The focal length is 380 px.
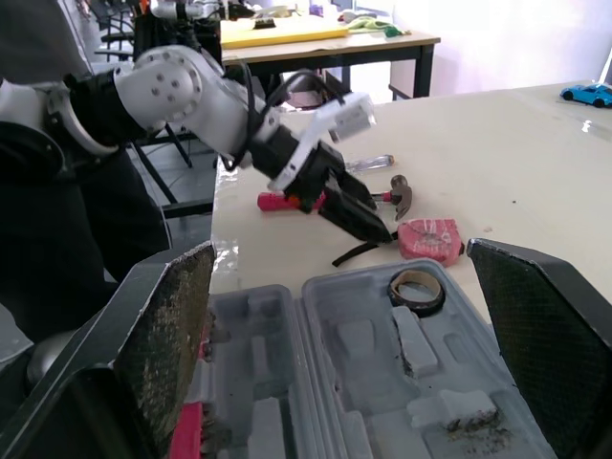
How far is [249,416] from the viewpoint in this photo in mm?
223

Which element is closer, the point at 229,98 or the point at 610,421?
the point at 610,421

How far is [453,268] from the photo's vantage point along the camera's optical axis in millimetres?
336

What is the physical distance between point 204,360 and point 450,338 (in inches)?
6.72

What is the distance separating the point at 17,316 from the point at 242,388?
25.82 inches

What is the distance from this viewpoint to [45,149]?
0.29 metres

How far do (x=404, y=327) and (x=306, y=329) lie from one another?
70mm

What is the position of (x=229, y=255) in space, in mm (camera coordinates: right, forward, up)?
(-79, 383, -27)

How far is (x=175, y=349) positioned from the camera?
72 millimetres

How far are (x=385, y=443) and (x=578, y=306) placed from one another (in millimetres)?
177

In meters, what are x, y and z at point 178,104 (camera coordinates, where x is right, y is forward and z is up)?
(-0.100, 0.292, 0.097)

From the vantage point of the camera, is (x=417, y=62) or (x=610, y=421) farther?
(x=417, y=62)

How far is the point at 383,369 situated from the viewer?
247mm

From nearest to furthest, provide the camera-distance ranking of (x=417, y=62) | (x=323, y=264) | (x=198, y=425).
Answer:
1. (x=198, y=425)
2. (x=323, y=264)
3. (x=417, y=62)

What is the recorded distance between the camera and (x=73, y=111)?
0.30 metres

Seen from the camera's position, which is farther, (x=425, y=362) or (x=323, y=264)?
(x=323, y=264)

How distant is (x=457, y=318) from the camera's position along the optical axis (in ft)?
0.89

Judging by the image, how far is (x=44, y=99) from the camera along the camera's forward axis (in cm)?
29.8

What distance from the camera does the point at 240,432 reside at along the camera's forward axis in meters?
0.21

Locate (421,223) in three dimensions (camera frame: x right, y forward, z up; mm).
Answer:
(114, 370, 6)

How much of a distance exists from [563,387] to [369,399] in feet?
0.60

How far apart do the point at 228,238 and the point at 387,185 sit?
0.21 meters

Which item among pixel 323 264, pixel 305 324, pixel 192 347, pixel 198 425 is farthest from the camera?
pixel 323 264
